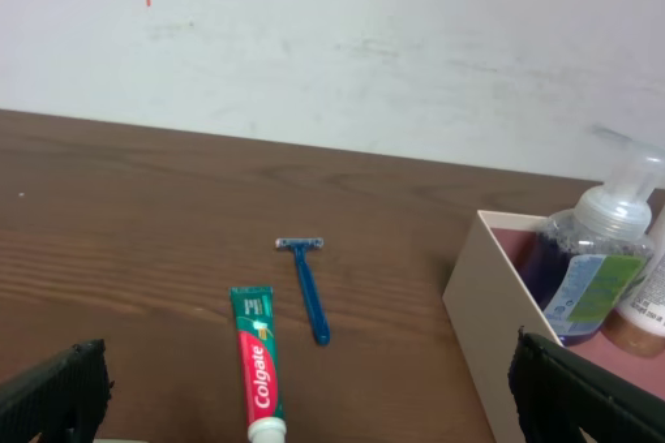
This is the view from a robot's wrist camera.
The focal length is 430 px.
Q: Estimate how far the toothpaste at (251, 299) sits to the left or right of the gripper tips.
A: 3.9 centimeters to the left.
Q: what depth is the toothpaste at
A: 32.5 centimeters.
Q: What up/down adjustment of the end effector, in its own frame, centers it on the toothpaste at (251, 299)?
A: 13.2 centimeters down.
